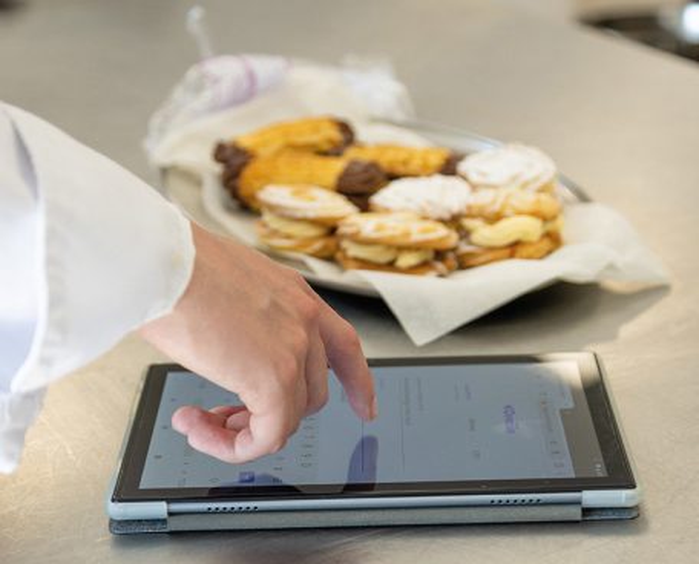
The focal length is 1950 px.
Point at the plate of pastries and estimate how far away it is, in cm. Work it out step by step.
Location: (391, 196)
Edge pixels: (216, 181), (581, 196)
Apparent size = sqrt((581 - 216)^2 + (196 - 181)^2) = 365 px
Physical size ≈ 23.0 cm
Distance from the camera = focal length * physical size / apparent size = 1950 * 23.0 / 365 = 122.9 cm
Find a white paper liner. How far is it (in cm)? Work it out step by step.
Location: (413, 293)
Edge pixels: (173, 132), (661, 284)
Apparent size = sqrt((661 - 173)^2 + (284 - 132)^2) = 511 px
Physical size ≈ 31.3 cm
Distance from the camera = focal length * physical size / apparent size = 1950 * 31.3 / 511 = 119.4 cm
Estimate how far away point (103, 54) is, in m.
1.66
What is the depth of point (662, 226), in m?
1.28
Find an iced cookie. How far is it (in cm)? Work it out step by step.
Location: (396, 244)
Edge pixels: (338, 236), (451, 249)
Apparent size = sqrt((451 - 338)^2 + (249 - 236)^2) = 114 px
Physical size ≈ 6.9 cm
Distance from the camera = focal length * physical size / apparent size = 1950 * 6.9 / 114 = 118.0 cm
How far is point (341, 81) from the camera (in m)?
1.47
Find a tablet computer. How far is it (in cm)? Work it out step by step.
Location: (393, 454)
Edge pixels: (117, 477), (618, 436)
Apparent size = sqrt((618 - 117)^2 + (477 - 436)^2) = 503 px
Physical size ≈ 25.9 cm
Distance from the camera = focal length * physical size / apparent size = 1950 * 25.9 / 503 = 100.4 cm
